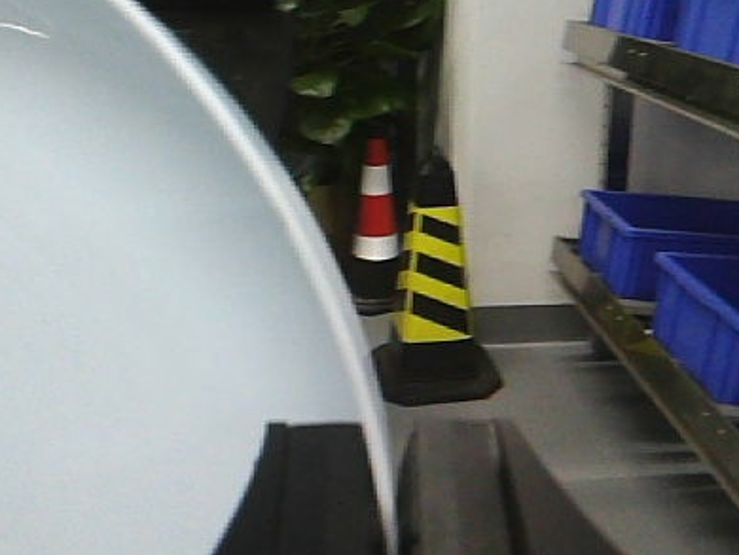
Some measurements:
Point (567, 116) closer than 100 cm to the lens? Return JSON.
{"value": false}
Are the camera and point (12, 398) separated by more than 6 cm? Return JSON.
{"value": true}
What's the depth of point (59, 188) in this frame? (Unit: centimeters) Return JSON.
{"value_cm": 13.9}
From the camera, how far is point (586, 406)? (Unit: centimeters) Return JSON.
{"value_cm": 231.5}
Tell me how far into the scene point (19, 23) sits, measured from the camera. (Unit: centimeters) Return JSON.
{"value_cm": 13.3}
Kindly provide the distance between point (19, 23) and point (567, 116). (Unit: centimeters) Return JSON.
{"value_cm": 237.9}
